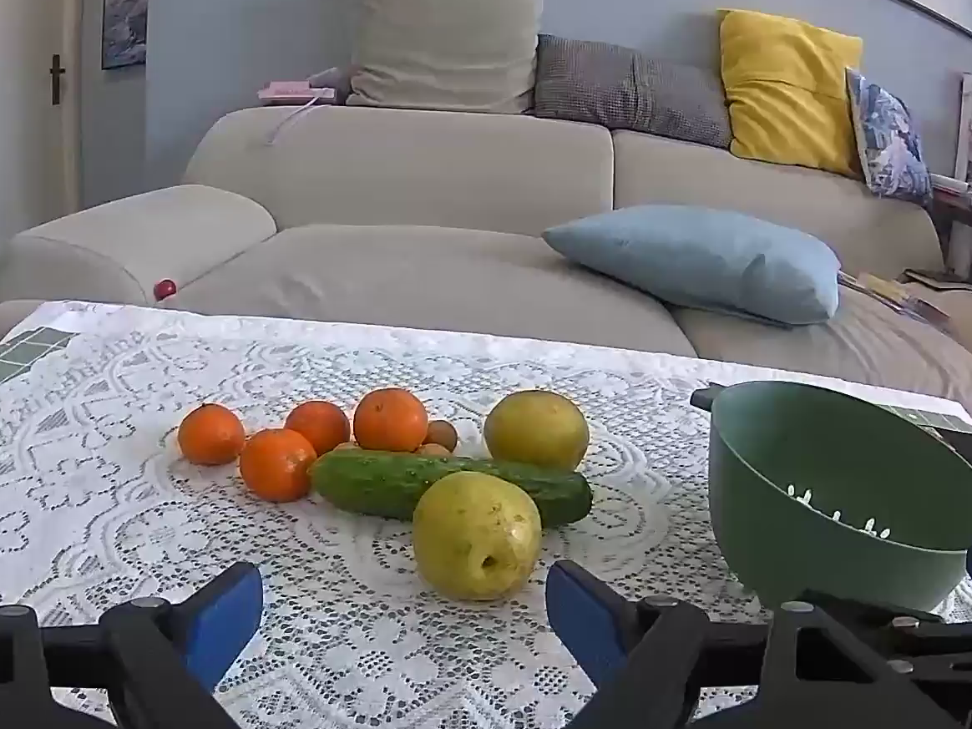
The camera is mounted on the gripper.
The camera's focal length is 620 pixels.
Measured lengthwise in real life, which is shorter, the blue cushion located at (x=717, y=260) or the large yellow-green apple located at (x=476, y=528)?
The large yellow-green apple
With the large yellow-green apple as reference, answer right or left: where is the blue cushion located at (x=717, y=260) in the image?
Right
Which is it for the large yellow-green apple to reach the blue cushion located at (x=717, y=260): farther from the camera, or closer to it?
Farther
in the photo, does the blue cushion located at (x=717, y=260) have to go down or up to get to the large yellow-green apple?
Down
